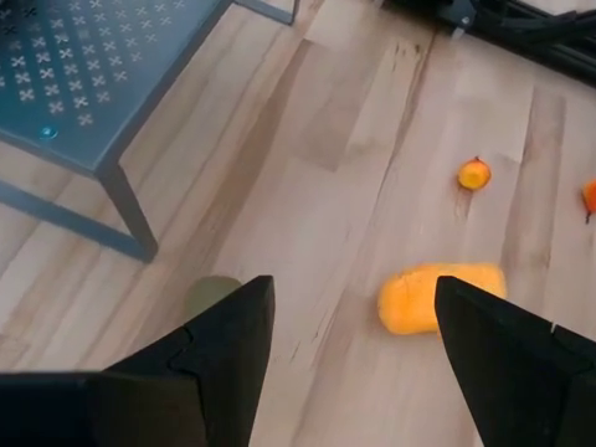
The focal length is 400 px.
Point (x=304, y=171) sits 39.0 centimeters from the camera.
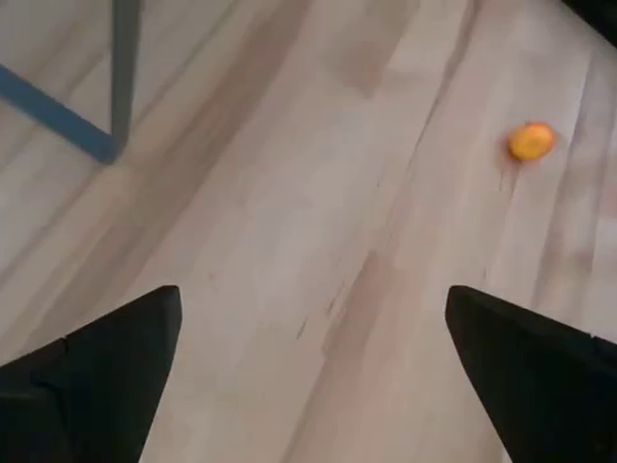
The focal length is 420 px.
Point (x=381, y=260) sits 27.4 centimeters from the camera.
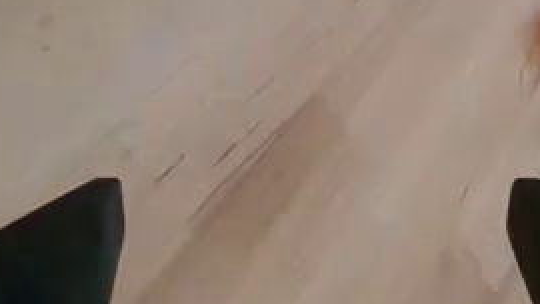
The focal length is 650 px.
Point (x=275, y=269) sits 22.9 centimeters from the camera.
